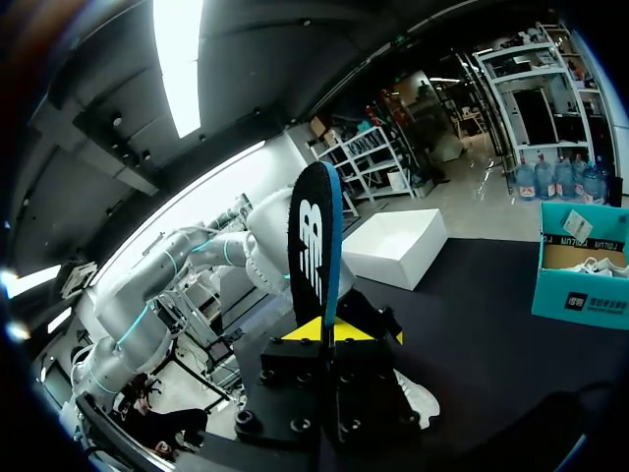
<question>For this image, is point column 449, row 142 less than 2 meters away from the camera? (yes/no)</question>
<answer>No.</answer>
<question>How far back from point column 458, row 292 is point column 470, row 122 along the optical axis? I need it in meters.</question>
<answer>3.83 meters.</answer>
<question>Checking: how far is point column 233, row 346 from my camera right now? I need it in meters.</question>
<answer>0.90 meters.</answer>
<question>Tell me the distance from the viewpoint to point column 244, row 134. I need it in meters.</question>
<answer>4.23 meters.</answer>
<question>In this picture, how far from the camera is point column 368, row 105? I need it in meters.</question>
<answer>2.85 meters.</answer>
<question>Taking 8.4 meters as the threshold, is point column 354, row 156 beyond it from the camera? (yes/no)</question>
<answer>No.</answer>
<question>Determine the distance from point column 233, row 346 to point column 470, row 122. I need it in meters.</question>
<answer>7.21 meters.</answer>
